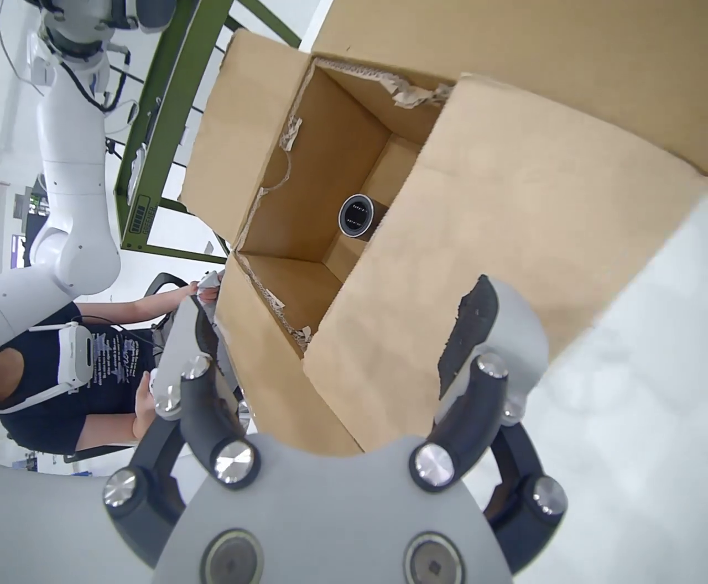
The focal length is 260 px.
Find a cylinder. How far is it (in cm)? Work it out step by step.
Position in the image: (356, 216)
Opposite edges: (348, 236), (370, 197)
Span in pixels = sqrt((370 - 348)**2 + (236 - 197)**2) = 45 px
True span ~ 5.1 cm
Depth = focal length * true span / span in pixels = 260 * 5.1 / 45 = 29.5 cm
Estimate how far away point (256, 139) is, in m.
0.291
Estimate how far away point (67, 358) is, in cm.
57.7
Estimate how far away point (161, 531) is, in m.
0.053
